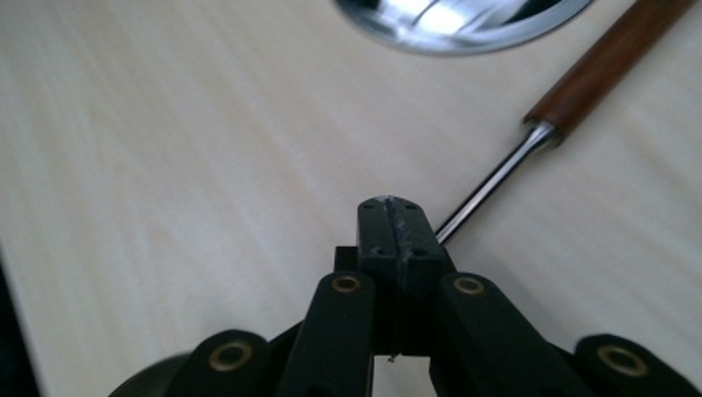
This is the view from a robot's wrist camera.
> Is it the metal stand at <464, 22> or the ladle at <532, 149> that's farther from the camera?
The metal stand
